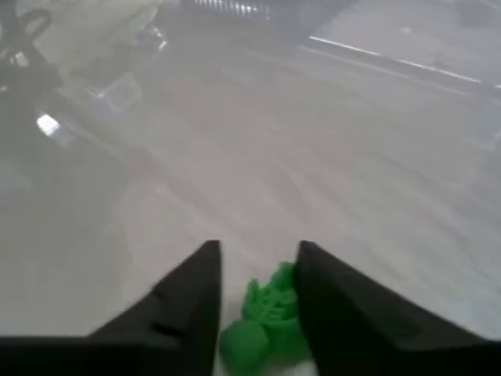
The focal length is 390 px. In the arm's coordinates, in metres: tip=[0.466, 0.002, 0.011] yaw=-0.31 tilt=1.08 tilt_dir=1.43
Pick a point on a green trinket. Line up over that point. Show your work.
Green trinket: at (265, 323)
Where the gripper would land: (265, 272)
Error right in the picture ≈ 0.000 m
Error up in the picture ≈ -0.015 m
Picture right, in the arm's axes = (cos(yaw), sin(yaw)) = (cos(-0.31), sin(-0.31)) = (0.952, -0.305)
Picture up, in the arm's axes = (-sin(yaw), cos(yaw)) = (0.305, 0.952)
Move = error right * picture right + error up * picture up = 0.000 * (0.952, -0.305) + (-0.015) * (0.305, 0.952) = (-0.005, -0.014) m
Target = tip + move = (0.466, 0.002) + (-0.005, -0.014) = (0.461, -0.012) m
Distance to move = sqrt((-0.005)^2 + (-0.014)^2) = 0.015 m
Lined up before moving (within 0.02 m)? 0.015 < 0.02, so yes
